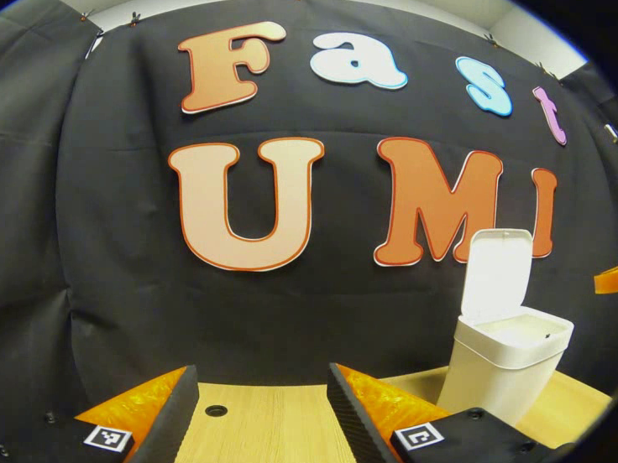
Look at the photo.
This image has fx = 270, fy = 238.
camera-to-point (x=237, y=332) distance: 0.579 meters.
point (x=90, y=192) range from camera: 0.461 meters.
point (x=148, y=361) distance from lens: 0.515 meters.
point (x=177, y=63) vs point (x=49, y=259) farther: Point (x=177, y=63).
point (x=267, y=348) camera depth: 0.588 meters.
